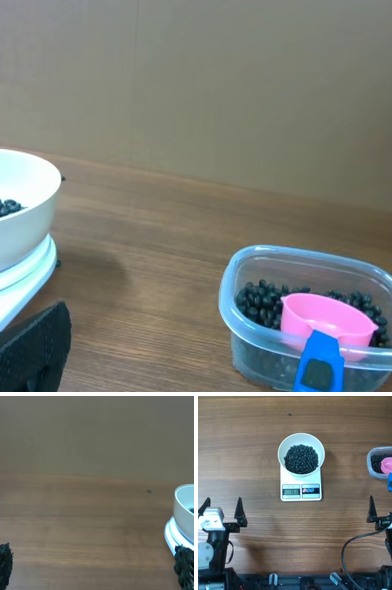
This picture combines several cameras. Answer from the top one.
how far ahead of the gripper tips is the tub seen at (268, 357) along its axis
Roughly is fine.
4 inches in the pointing direction.
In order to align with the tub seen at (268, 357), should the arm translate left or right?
Right, that's it.
